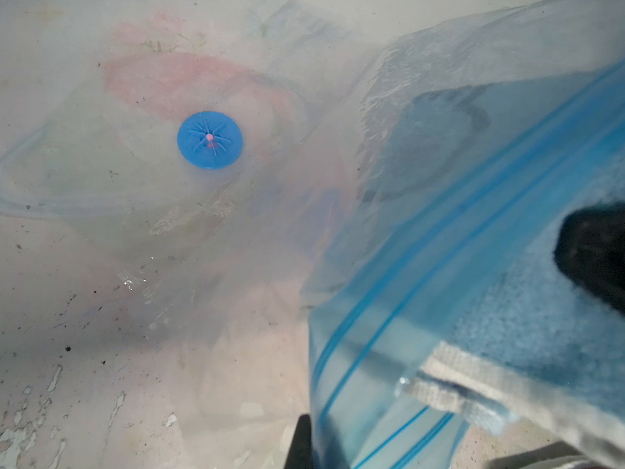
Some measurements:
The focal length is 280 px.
How far into the scene is the round blue valve, counting from the camera? Measure in metres. -> 0.251
Let's figure out how wide the round blue valve is. Measure in metres. -> 0.055
